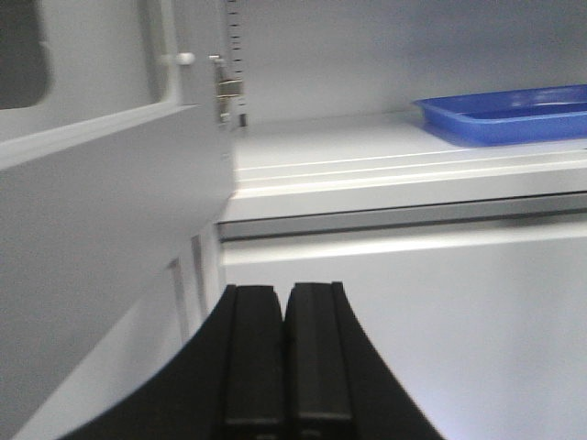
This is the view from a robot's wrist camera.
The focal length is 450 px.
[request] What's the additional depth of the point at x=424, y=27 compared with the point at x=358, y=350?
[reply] 0.732m
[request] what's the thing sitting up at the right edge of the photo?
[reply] a shallow blue tray
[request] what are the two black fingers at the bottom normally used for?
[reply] gripping and picking things up
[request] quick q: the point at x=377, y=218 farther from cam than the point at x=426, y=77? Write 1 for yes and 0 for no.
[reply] 0
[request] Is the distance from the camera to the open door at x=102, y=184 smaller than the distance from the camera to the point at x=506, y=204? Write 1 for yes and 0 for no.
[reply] 1
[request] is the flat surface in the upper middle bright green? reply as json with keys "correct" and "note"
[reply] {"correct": false, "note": "the flat surface is white, not bright green"}
